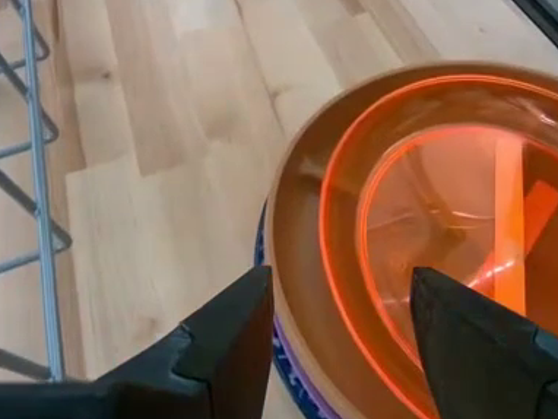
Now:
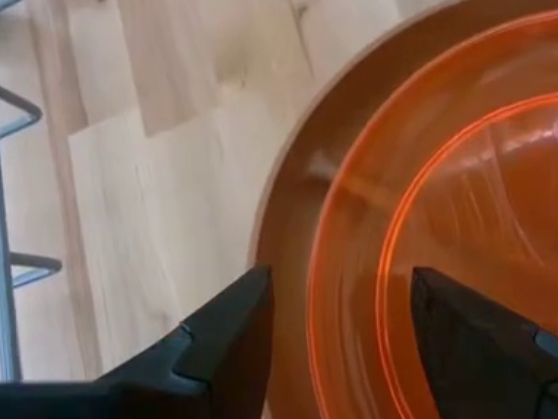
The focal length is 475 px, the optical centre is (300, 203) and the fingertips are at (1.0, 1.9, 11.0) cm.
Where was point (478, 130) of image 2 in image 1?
[412, 146]
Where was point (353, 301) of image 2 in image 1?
[345, 257]
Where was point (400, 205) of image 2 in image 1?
[367, 195]
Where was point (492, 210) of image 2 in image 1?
[426, 196]
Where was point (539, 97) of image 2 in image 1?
[446, 126]
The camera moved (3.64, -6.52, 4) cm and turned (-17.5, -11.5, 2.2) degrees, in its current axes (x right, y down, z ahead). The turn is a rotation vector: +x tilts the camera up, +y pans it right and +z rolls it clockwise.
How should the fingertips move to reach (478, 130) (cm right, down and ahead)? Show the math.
Match in image 1: (412, 146)
Lens distortion: small
With the camera's turn undone = (412, 146) rotated by (17.5, 11.5, -2.2) degrees = (531, -31)
Parallax in y = -31 - 130 = -161 px
Pixels from centre = -31 - 203 = -234 px
Depth = (focal length × move down - pixels from centre × move ahead) / parallax = (475 × (-6.52) - (-234) × 4) / (-161) = (-3097 - (-936)) / (-161) = -2161 / (-161) = 13.4 cm
Right of the camera = (x - centre x) × depth / focal length = (478 - 300) × 13.4 / 475 = 5.0 cm
Down from the camera = (y - centre y) × depth / focal length = (130 - 203) × 13.4 / 475 = -2.1 cm
From the fingertips = (right, down, depth) - fingertips = (5.0, -2.1, 13.4) - (1.0, 1.9, 11.0) = (4.0, -4.0, 2.4) cm
Would the fingertips close on that exact spot? no
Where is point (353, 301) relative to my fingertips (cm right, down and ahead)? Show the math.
Match in image 1: (345, 257)
Lens distortion: small
With the camera's turn undone = (345, 257) rotated by (17.5, 11.5, -2.2) degrees = (446, 105)
Parallax in y = 105 - 301 = -196 px
Pixels from centre = 105 - 203 = -98 px
Depth = (focal length × move down - pixels from centre × move ahead) / parallax = (475 × (-6.52) - (-98) × 4) / (-196) = (-3097 - (-392)) / (-196) = -2705 / (-196) = 13.8 cm
Right of the camera = (x - centre x) × depth / focal length = (353 - 300) × 13.8 / 475 = 1.5 cm
Down from the camera = (y - centre y) × depth / focal length = (301 - 203) × 13.8 / 475 = 2.8 cm
From the fingertips = (right, down, depth) - fingertips = (1.5, 2.8, 13.8) - (1.0, 1.9, 11.0) = (0.5, 0.9, 2.8) cm
Would the fingertips close on that exact spot? no
